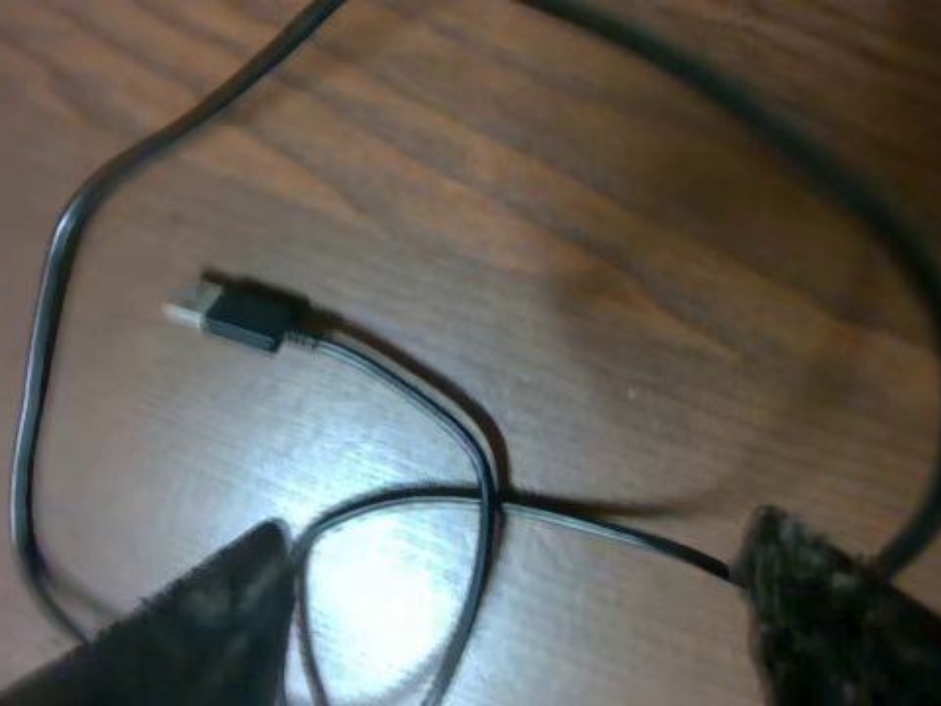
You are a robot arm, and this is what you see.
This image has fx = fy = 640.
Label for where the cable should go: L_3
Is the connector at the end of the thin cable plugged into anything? No, it is unplugged and lying loose.
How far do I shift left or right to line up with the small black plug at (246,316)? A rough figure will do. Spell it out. Seven centimetres to the left.
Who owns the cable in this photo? The photo doesn't show who owns the cable, so I can't tell.
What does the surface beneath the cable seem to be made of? Wood, or a wood-look material
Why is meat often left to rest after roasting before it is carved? Resting helps the meat hold on to its juices when it is cut.
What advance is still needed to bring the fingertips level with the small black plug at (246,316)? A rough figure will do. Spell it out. Ten centimetres.
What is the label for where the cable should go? L_3
